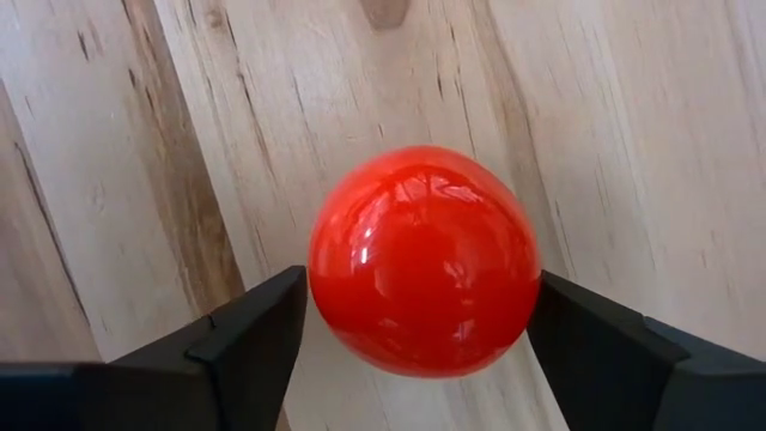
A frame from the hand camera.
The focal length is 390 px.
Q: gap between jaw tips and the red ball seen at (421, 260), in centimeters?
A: 3.3
